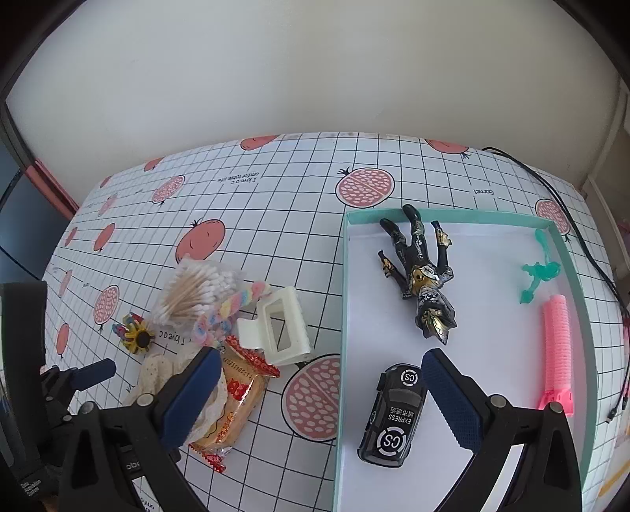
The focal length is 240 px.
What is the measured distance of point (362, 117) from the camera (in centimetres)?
35.0

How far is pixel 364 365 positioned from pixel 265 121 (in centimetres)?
45.3

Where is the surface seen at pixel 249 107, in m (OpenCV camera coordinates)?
(-0.135, -0.329, 0.369)

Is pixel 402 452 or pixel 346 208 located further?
pixel 346 208

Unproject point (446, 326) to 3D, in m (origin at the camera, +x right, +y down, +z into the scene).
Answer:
(0.085, 0.033, 0.144)

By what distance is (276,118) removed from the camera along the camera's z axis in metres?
0.38

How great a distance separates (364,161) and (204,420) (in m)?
0.31

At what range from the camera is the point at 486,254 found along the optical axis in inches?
7.40

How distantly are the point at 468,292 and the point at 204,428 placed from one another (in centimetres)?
23.1

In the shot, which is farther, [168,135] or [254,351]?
[168,135]

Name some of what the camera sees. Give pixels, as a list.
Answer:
- tray [342,315]

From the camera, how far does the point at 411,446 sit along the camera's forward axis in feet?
0.43

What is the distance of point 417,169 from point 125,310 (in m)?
0.41

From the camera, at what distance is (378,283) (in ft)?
0.64

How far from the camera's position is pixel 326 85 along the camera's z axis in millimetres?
310

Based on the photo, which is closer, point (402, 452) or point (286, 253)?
point (402, 452)

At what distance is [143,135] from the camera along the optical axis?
1.439 ft

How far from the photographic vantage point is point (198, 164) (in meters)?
0.35
